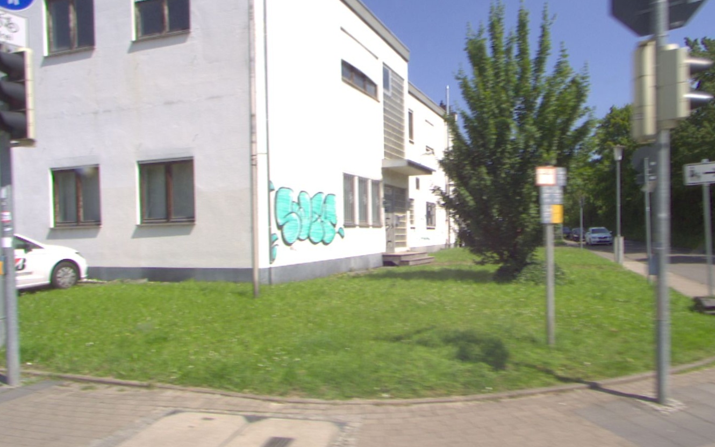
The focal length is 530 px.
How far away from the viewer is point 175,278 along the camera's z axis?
42.4 feet

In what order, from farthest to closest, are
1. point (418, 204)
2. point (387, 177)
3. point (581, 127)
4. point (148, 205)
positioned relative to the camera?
point (418, 204)
point (387, 177)
point (148, 205)
point (581, 127)

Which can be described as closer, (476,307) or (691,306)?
(476,307)

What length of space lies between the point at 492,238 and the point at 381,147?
7842mm

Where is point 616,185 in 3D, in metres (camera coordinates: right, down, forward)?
(29.83, -4.18, 58.20)

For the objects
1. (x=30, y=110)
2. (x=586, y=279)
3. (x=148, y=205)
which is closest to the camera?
(x=30, y=110)

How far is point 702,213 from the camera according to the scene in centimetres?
3590

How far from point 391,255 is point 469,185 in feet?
23.2

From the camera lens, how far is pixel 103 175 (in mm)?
13962

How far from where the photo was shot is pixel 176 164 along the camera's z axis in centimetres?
1317

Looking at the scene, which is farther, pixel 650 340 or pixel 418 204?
pixel 418 204

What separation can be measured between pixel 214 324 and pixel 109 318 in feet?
5.15

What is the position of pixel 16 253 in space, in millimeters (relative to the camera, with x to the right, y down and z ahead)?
(-3363, 297, 5625)

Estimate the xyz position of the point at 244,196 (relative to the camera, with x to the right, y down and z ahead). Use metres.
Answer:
(-2.48, -0.57, 12.14)

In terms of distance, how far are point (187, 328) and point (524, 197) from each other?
6.94 m

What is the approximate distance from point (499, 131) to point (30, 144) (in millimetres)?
8791

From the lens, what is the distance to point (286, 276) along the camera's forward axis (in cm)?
1299

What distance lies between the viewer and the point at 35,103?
215 inches

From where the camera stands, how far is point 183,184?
13.4 meters

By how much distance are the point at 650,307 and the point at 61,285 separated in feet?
38.4

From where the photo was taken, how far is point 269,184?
12.2 m

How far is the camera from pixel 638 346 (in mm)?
5718

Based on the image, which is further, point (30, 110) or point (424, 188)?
point (424, 188)
